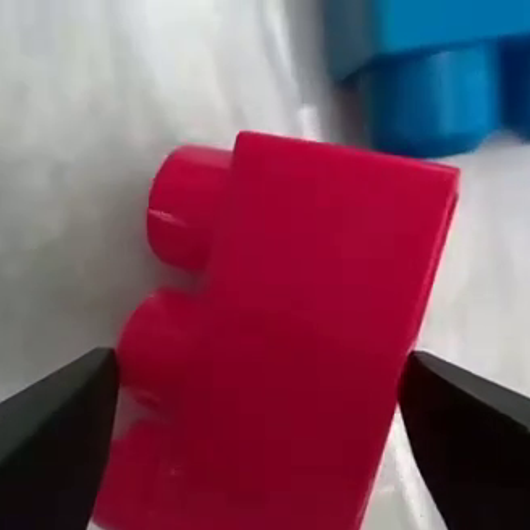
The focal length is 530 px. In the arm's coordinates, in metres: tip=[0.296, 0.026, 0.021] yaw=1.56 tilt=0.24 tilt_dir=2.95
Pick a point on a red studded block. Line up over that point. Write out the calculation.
Red studded block: at (278, 341)
Where the gripper would land: (259, 381)
Gap right in the picture ≈ 0.002 m
Gap up in the picture ≈ 0.011 m
Picture right, in the arm's axes = (cos(yaw), sin(yaw)) = (cos(1.56), sin(1.56)) = (0.011, 1.000)
Picture up, in the arm's axes = (-sin(yaw), cos(yaw)) = (-1.000, 0.011)
Move = gap right × picture right + gap up × picture up = 0.002 × (0.011, 1.000) + 0.011 × (-1.000, 0.011) = (-0.011, 0.002) m
Goal = tip + move = (0.296, 0.026) + (-0.011, 0.002) = (0.285, 0.028) m
Distance to move = √((-0.011)² + 0.002²) = 0.011 m
Lined up before the move (within 0.02 m)? 0.011 < 0.02, so yes
